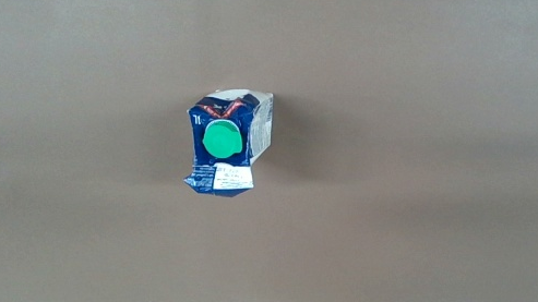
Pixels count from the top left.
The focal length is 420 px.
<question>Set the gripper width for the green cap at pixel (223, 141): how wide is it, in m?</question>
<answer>0.03</answer>
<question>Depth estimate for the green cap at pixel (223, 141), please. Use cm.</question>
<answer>37</answer>
